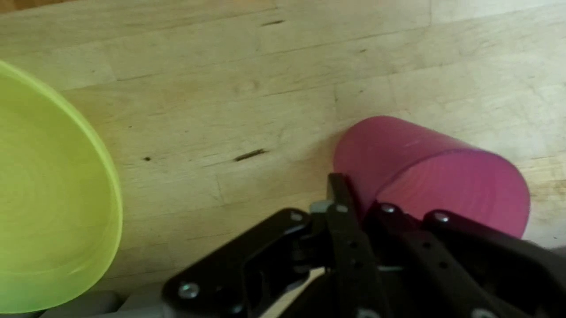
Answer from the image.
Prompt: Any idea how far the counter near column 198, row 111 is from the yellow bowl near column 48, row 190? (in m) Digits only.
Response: 0.118

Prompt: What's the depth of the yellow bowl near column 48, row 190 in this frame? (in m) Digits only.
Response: 0.218

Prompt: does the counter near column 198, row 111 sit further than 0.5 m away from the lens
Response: nope

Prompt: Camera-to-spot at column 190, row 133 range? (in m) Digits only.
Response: 0.206

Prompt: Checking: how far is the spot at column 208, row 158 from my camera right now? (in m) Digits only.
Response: 0.213

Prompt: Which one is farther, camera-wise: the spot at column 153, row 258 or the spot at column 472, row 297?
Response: spot at column 153, row 258

